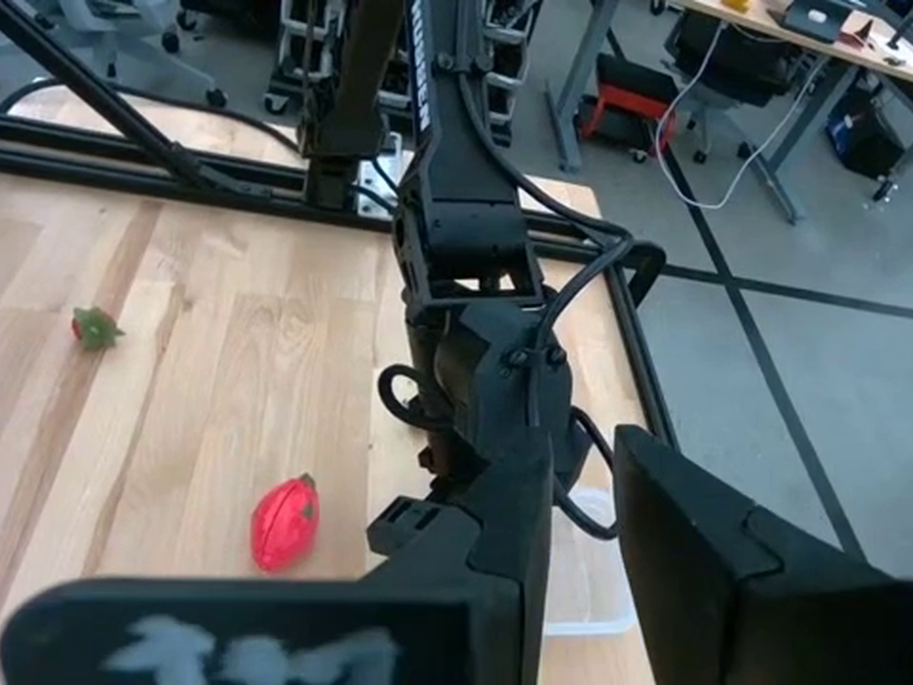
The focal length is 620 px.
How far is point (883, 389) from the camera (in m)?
2.401
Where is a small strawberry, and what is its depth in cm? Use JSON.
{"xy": [92, 324], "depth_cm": 52.3}
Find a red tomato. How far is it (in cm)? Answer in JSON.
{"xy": [286, 510], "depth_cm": 46.1}
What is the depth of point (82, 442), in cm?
48.7
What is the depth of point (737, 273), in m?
2.617
